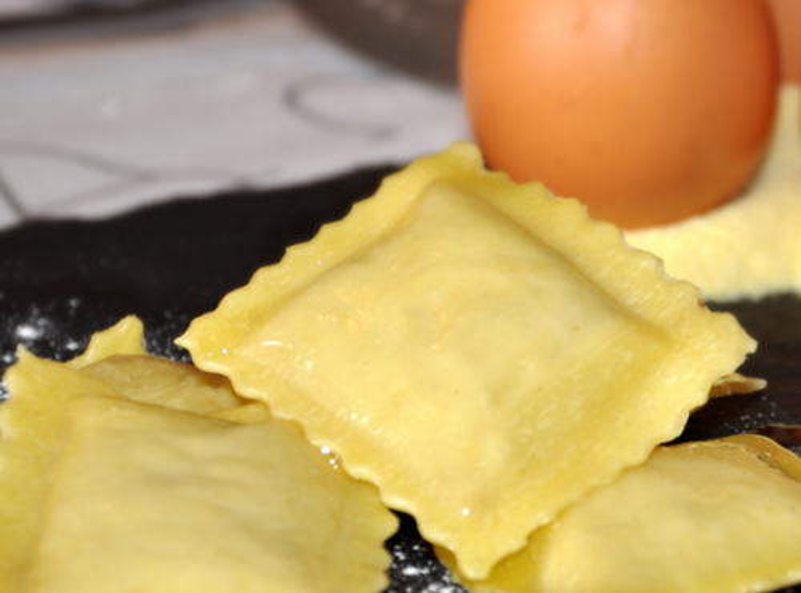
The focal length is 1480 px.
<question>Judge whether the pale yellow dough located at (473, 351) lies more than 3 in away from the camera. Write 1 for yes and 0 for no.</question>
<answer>1</answer>
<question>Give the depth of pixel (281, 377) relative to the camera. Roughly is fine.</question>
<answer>Close to 17 cm.</answer>
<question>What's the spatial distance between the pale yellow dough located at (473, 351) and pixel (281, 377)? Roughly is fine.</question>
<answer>Best guess: 2 cm.</answer>
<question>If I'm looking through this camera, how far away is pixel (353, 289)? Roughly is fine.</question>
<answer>Pixel (353, 289) sits about 17 cm away.</answer>
